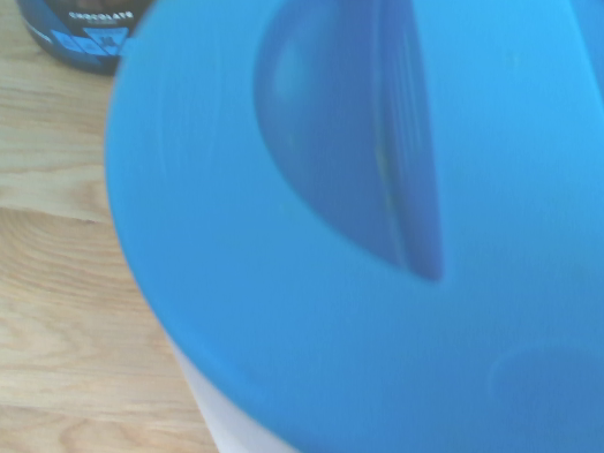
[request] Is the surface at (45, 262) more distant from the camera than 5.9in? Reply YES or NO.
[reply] YES
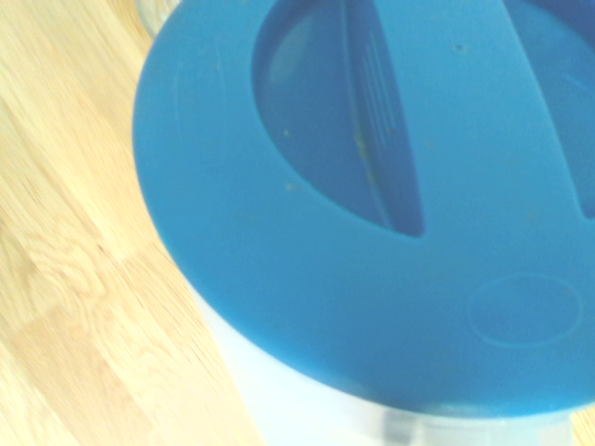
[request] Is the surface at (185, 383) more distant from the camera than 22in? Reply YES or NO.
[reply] NO
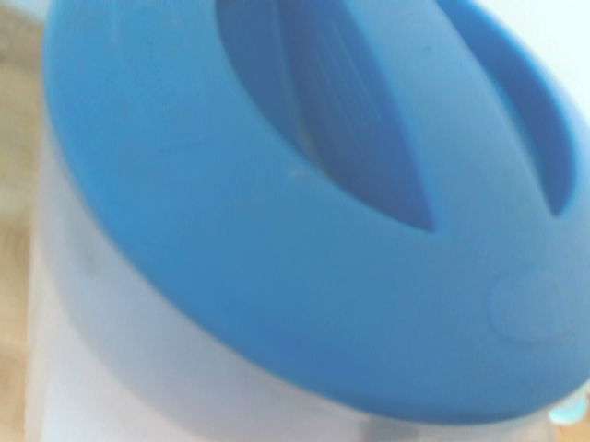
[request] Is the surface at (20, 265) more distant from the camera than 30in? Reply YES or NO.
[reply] NO
